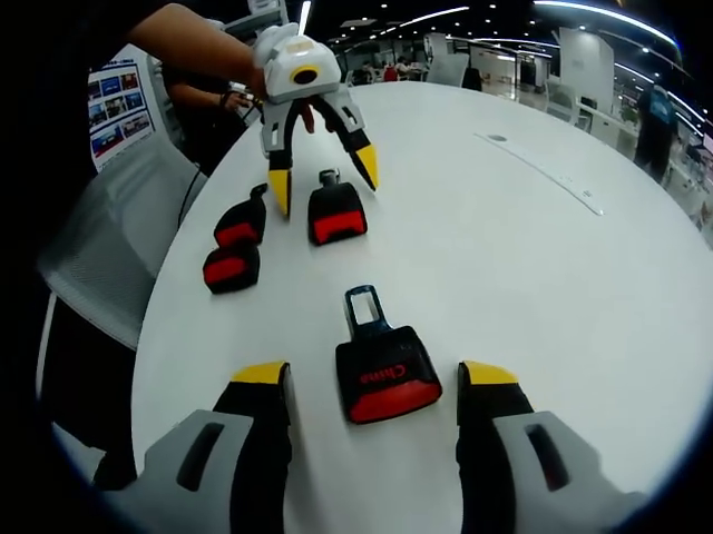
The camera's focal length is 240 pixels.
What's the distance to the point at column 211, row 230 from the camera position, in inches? about 10.7 in
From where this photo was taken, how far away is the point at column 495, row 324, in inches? about 5.3 in
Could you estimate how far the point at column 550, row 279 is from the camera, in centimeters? about 14.7 cm
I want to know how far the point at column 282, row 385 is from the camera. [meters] about 0.088 m
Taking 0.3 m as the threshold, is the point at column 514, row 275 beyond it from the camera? no
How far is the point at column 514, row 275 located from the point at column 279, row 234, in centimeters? about 22.4 cm
